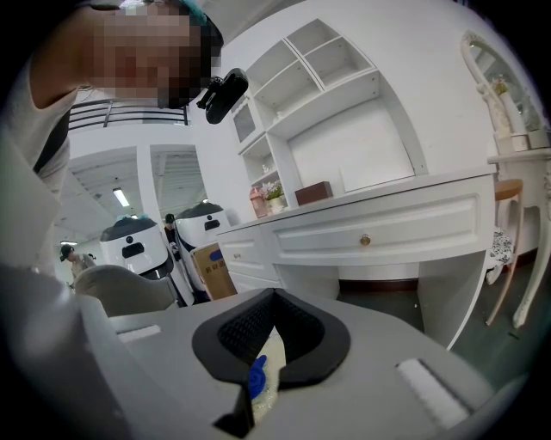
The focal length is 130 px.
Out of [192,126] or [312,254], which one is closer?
[312,254]

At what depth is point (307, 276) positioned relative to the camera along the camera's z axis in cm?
59.1

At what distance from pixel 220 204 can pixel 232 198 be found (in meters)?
0.32

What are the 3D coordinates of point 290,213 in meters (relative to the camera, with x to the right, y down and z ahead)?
(0.038, -0.021, 0.340)

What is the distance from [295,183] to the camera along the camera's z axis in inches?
34.24

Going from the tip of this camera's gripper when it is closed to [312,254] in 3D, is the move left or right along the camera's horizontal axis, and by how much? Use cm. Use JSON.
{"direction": "right", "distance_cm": 10.6}

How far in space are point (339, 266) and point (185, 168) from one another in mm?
3777

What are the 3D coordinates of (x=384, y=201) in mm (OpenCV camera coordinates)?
(204, -38, 202)

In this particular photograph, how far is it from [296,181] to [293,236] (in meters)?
0.62

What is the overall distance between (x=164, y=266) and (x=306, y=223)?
1.11m

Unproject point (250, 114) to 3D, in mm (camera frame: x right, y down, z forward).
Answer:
(-175, -740, 742)

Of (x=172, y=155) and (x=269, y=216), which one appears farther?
(x=172, y=155)

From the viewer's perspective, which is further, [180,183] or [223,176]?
[180,183]

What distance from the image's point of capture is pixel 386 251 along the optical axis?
22.0 centimetres

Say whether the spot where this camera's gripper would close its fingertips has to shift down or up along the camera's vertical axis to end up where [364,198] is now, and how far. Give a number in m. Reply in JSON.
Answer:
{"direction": "up", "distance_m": 0.099}

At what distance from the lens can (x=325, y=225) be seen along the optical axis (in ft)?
0.97

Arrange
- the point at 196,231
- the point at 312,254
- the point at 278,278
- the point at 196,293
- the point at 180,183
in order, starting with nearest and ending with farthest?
the point at 312,254 → the point at 278,278 → the point at 196,231 → the point at 196,293 → the point at 180,183

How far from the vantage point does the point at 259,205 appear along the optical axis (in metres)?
0.80

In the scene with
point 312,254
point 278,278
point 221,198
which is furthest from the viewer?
point 221,198

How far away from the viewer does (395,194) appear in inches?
7.32

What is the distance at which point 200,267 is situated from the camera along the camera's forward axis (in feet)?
2.73

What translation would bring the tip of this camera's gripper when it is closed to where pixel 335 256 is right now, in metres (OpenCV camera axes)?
(0.151, 0.033, 0.189)

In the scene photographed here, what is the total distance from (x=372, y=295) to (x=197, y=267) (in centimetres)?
129.7

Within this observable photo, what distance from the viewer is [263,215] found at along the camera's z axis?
816 millimetres

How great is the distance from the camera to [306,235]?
12.99 inches

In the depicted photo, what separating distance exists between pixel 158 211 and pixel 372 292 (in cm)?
251.4

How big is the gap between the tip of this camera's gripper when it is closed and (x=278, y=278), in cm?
38.3
